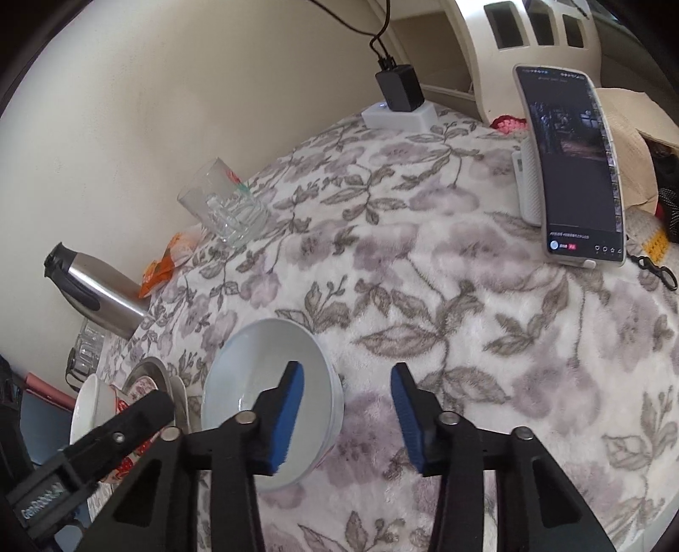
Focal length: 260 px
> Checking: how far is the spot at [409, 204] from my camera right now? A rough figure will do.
0.23 m
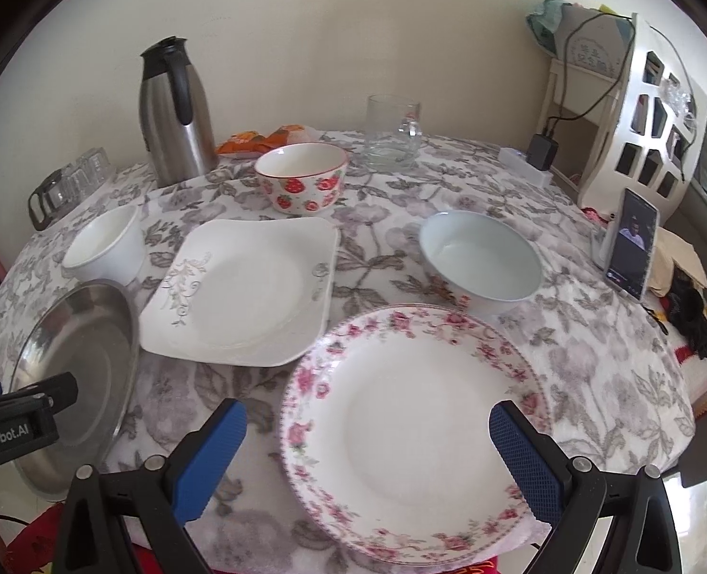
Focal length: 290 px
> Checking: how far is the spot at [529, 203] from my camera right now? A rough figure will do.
0.40 m
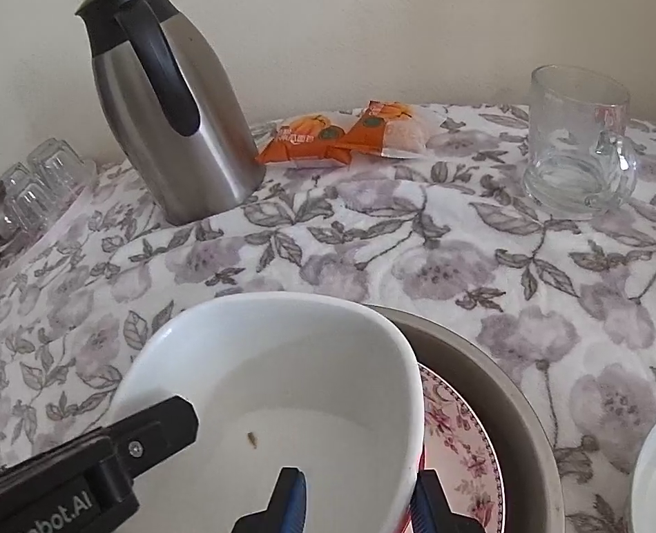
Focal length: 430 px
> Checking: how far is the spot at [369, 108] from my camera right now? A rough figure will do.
0.45 m
